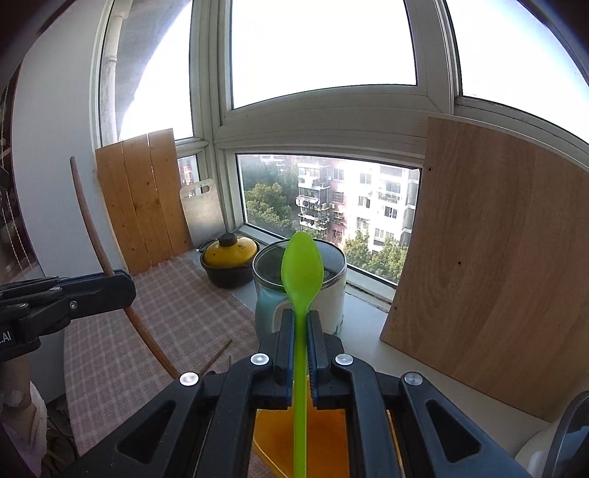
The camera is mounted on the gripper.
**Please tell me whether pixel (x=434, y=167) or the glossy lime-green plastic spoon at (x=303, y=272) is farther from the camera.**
Pixel (x=434, y=167)

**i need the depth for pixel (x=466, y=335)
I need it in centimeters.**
About 27.9 centimeters

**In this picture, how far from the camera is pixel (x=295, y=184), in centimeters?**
About 62.7 centimeters

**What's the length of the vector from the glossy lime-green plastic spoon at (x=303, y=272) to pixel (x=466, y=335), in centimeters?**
About 33.8 centimeters

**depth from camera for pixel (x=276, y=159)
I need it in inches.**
About 25.0 inches

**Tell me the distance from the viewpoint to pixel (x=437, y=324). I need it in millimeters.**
About 318 millimeters

